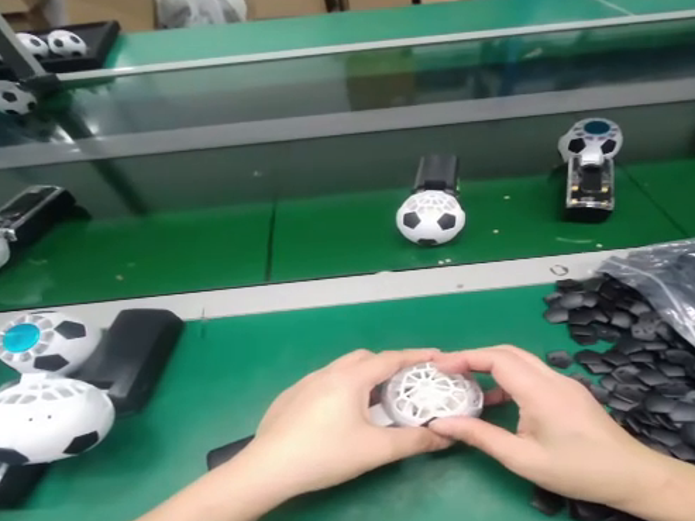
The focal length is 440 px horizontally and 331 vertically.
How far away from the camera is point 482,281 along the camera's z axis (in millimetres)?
388

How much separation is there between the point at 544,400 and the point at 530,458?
0.040 m

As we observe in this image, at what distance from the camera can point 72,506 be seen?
264 millimetres

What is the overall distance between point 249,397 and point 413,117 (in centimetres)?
176.5

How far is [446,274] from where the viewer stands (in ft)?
1.331

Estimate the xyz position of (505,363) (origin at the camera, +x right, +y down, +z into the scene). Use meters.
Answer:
(0.083, 0.072, 0.217)

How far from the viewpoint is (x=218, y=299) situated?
0.417m

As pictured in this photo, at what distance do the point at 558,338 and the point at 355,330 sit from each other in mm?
163

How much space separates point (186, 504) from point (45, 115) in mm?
954

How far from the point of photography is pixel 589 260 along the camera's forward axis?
0.372 meters

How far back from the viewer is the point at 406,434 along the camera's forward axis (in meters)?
0.214

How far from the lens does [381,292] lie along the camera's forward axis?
395 mm

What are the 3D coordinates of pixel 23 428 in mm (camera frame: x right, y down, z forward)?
(-174, 121, 236)

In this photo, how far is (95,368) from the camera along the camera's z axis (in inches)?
13.02

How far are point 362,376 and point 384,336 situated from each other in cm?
12.1

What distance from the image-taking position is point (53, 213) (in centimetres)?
55.5

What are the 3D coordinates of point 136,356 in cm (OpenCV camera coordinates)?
(-15.6, 9.7, 33.2)
